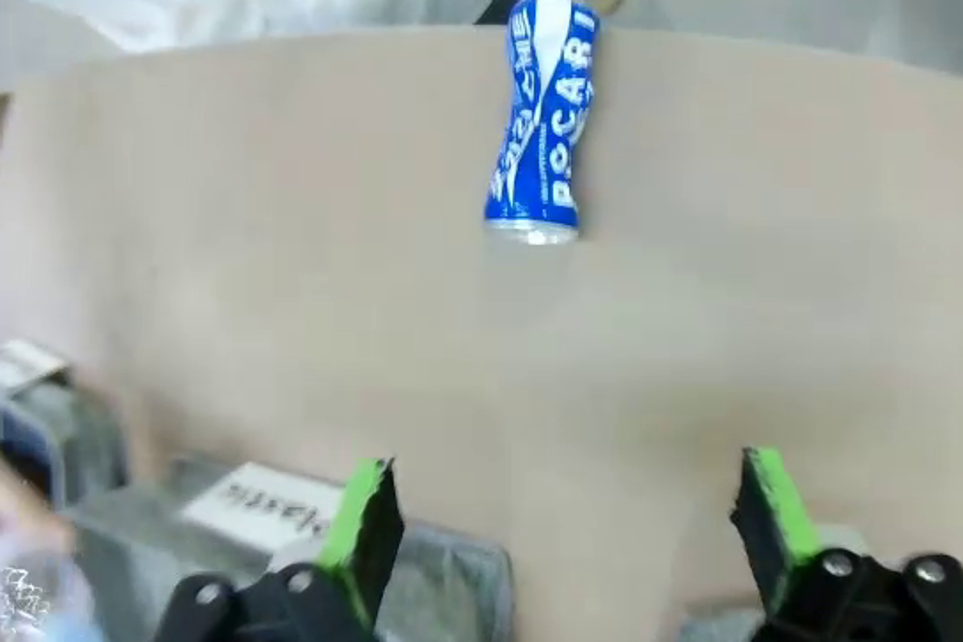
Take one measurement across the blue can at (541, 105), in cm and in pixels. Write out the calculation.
True size ~ 4.2 cm
Opposite edges: (511, 102), (588, 111)
Apparent size = sqrt((588 - 511)**2 + (111 - 102)**2) = 78 px
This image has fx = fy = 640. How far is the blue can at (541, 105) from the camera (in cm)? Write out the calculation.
Depth = focal length * true size / apparent size = 640 * 4.2 / 78 = 34.5 cm
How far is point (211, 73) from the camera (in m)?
0.441
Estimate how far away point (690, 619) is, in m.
0.317
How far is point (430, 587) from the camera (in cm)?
30.3
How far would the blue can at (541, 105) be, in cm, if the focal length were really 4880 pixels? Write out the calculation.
Depth = focal length * true size / apparent size = 4880 * 4.2 / 78 = 262.8 cm
